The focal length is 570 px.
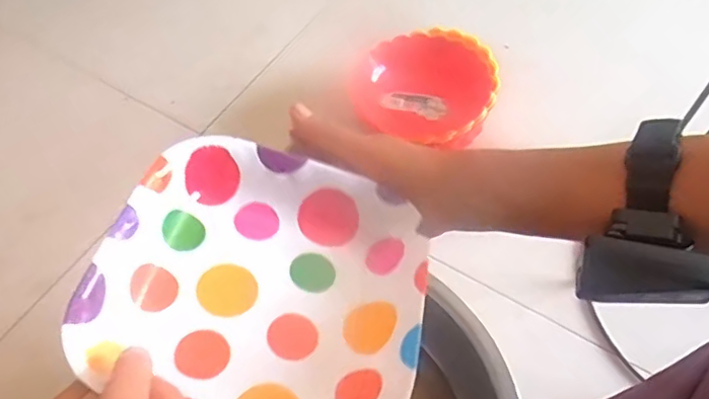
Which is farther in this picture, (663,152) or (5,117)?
(5,117)

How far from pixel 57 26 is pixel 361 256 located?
90.4 cm

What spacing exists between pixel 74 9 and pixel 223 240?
35.62 inches

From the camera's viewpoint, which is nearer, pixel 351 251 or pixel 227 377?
pixel 227 377

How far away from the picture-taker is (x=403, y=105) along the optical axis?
805 millimetres

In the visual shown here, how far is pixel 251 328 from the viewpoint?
0.324 m

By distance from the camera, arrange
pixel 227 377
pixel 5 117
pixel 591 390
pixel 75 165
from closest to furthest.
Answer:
pixel 227 377 < pixel 591 390 < pixel 75 165 < pixel 5 117

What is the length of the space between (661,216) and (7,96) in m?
0.969

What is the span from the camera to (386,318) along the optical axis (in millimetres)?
331

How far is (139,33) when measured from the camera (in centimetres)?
109.0

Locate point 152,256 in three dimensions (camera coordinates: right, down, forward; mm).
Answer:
(-113, 32, 329)

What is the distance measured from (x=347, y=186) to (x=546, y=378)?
0.437 metres

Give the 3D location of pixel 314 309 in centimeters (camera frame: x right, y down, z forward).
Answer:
(-2.3, 6.5, 34.1)

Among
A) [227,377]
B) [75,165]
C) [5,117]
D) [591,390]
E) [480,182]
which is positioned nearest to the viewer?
[227,377]

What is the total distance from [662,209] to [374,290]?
17.0cm

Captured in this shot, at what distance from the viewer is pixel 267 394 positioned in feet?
0.980

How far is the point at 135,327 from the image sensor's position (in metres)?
0.305

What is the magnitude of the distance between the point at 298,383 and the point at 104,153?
0.585 metres

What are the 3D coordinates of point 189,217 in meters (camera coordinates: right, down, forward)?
(-0.100, 0.011, 0.356)

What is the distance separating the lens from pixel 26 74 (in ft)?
3.135

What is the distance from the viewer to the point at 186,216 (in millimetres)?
354

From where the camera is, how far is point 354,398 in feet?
0.993

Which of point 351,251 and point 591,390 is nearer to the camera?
point 351,251
